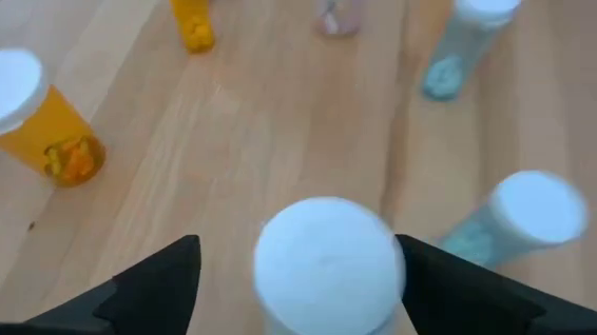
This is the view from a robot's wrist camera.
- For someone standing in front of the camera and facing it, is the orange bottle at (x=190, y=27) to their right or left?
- Right
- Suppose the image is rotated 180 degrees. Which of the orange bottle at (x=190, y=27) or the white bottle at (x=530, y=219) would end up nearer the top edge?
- The white bottle
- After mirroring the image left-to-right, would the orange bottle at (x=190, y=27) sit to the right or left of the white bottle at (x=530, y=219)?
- Right
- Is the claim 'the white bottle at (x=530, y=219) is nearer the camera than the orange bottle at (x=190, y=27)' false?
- No
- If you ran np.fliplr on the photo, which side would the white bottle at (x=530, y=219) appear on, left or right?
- Left
